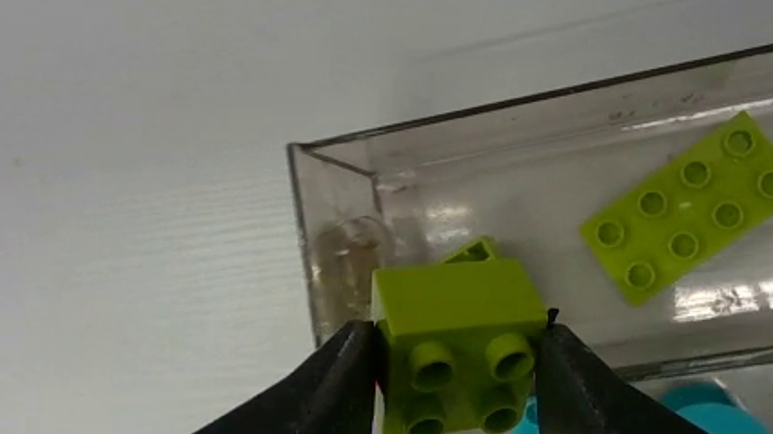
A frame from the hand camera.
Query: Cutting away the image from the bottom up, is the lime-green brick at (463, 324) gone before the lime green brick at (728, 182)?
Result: Yes
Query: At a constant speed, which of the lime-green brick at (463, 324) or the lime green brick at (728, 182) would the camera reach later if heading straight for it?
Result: The lime green brick
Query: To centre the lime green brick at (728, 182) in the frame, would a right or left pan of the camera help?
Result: Right
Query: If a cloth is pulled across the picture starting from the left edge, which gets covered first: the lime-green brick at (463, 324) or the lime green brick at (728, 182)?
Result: The lime-green brick
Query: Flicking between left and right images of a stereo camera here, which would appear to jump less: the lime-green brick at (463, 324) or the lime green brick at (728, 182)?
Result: The lime green brick
